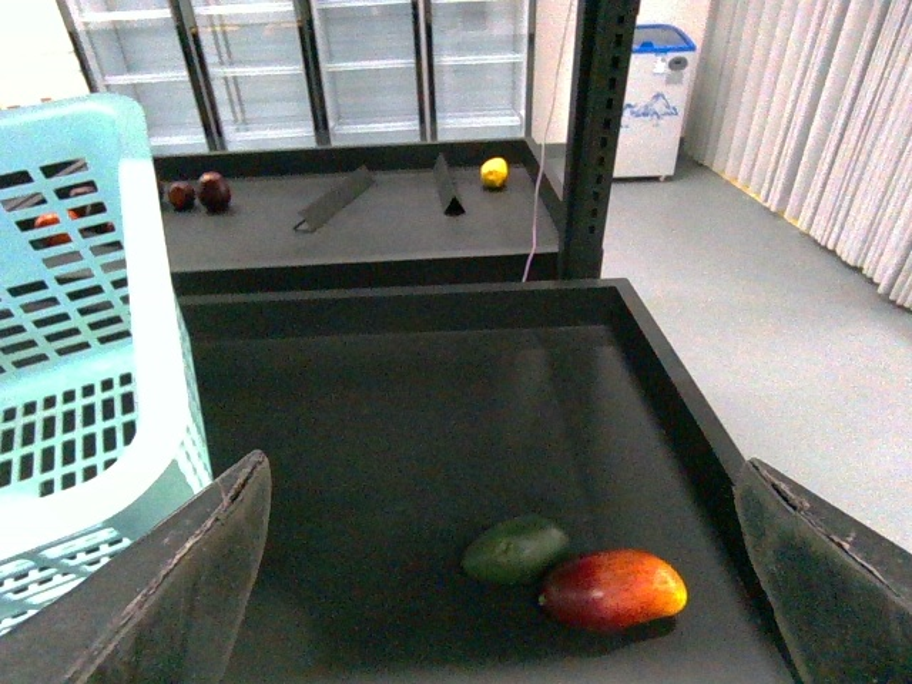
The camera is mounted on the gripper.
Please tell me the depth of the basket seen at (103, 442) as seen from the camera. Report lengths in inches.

about 15.9 in

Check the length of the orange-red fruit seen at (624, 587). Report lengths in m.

about 0.114 m

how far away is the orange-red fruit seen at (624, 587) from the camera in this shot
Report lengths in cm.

about 46.2 cm

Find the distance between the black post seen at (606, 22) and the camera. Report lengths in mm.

about 681 mm

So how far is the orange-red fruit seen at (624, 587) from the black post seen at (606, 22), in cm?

about 63.3 cm

